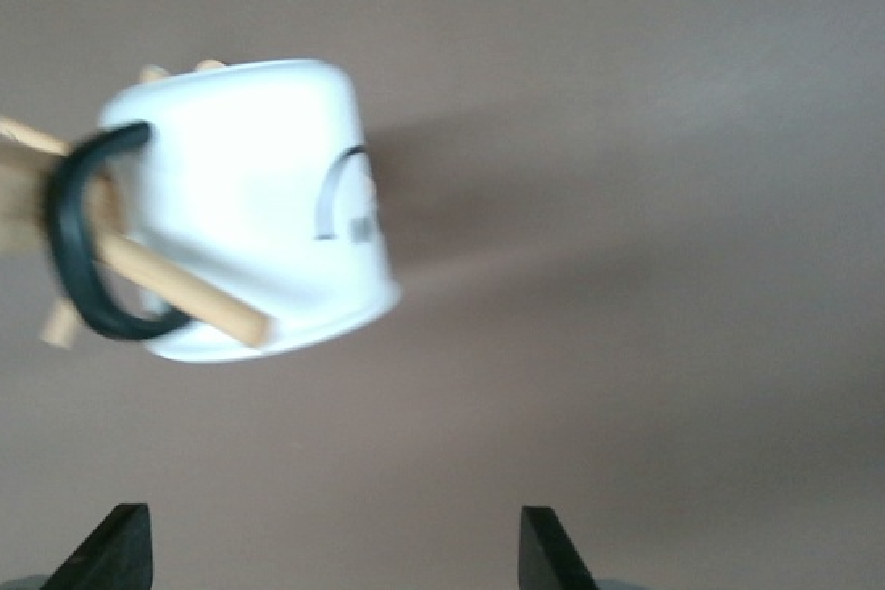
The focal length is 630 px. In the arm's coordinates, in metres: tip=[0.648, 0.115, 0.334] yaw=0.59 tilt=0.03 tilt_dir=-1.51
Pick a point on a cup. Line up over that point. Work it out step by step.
Cup: at (253, 200)
Going straight down, the gripper lands at: (370, 333)
Offset right in the picture ~ -0.029 m
Offset up in the picture ~ 0.092 m
Picture right, in the arm's axes = (cos(yaw), sin(yaw)) = (cos(0.59), sin(0.59)) = (0.831, 0.556)
Picture up, in the arm's axes = (-sin(yaw), cos(yaw)) = (-0.556, 0.831)
Move = offset right * picture right + offset up * picture up = -0.029 * (0.831, 0.556) + 0.092 * (-0.556, 0.831) = (-0.075, 0.060) m
Target = tip + move = (0.648, 0.115) + (-0.075, 0.060) = (0.573, 0.175) m
Distance to move = sqrt((-0.075)**2 + 0.060**2) = 0.096 m
Lined up to begin with (within 0.02 m)? 0.096 >= 0.02, so no
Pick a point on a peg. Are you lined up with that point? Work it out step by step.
Peg: at (184, 289)
Going straight down, the gripper lands at: (370, 333)
Offset right in the picture ~ -0.040 m
Offset up in the picture ~ 0.066 m
Picture right, in the arm's axes = (cos(yaw), sin(yaw)) = (cos(0.59), sin(0.59)) = (0.831, 0.556)
Picture up, in the arm's axes = (-sin(yaw), cos(yaw)) = (-0.556, 0.831)
Move = offset right * picture right + offset up * picture up = -0.040 * (0.831, 0.556) + 0.066 * (-0.556, 0.831) = (-0.070, 0.033) m
Target = tip + move = (0.648, 0.115) + (-0.070, 0.033) = (0.578, 0.148) m
Distance to move = sqrt((-0.070)**2 + 0.033**2) = 0.077 m
Lined up (within 0.02 m)? 0.077 >= 0.02, so no
